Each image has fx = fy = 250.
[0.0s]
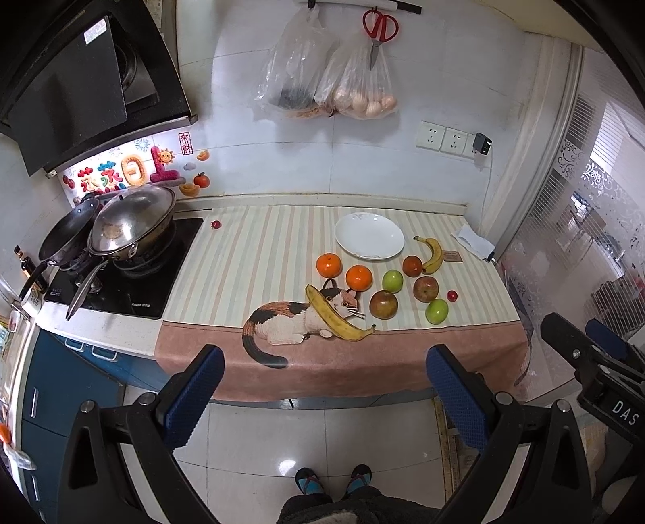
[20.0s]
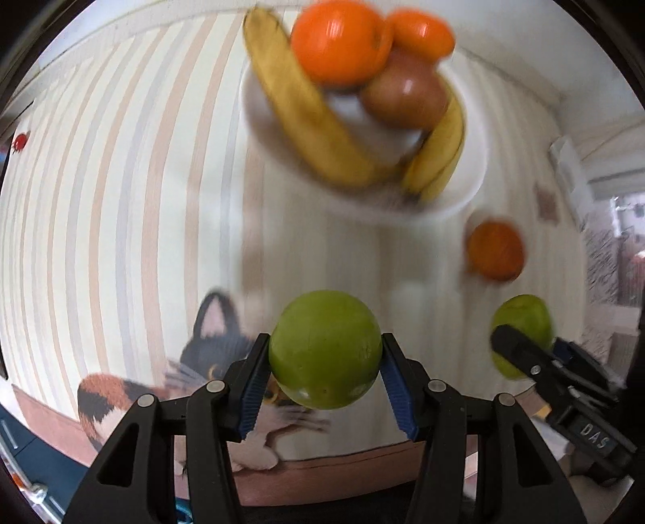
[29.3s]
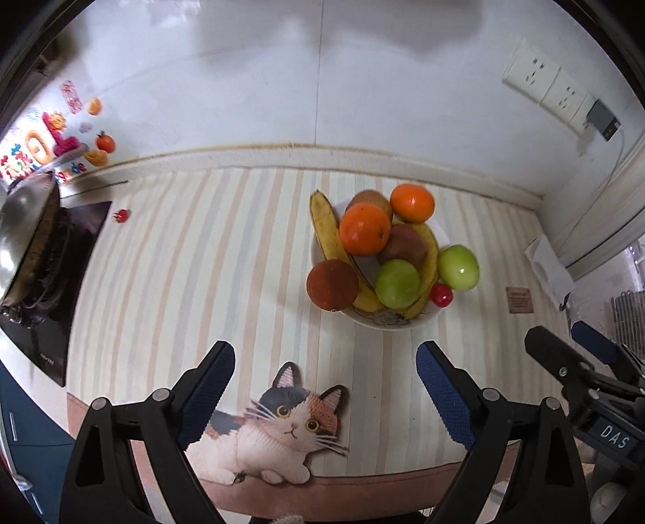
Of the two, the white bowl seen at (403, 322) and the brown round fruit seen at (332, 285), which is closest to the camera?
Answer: brown round fruit
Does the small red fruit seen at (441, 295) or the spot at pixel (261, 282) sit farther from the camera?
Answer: spot at pixel (261, 282)
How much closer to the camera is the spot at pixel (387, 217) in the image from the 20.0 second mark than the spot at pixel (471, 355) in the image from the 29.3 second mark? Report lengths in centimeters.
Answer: 14.5
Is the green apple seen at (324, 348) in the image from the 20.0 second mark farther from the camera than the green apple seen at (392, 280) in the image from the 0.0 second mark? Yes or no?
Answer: No
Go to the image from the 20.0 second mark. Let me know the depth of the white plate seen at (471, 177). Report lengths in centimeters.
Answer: 16.9
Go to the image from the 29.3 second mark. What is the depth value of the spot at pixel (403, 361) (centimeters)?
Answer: 29.4
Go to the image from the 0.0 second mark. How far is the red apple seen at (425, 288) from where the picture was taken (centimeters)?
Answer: 56.2
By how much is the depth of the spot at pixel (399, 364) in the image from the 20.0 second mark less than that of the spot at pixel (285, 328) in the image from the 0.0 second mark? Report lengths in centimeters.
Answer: 43.9
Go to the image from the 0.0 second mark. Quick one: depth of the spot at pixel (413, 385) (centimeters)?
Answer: 59.2
